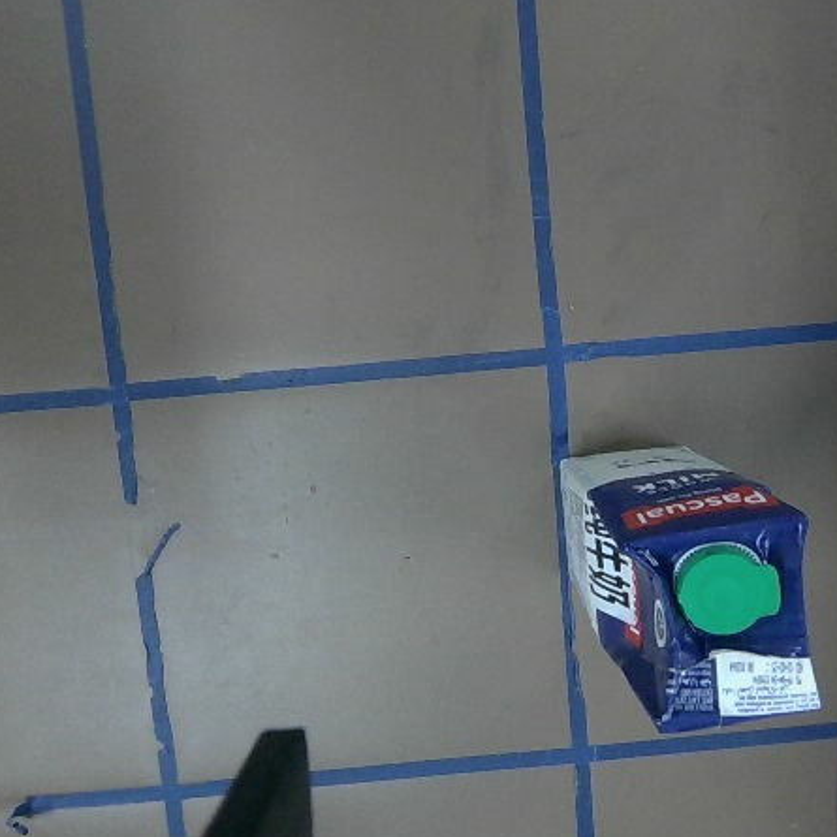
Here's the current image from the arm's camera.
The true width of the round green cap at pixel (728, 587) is 1.4 in.
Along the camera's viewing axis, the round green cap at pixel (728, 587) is 12.3 in out.
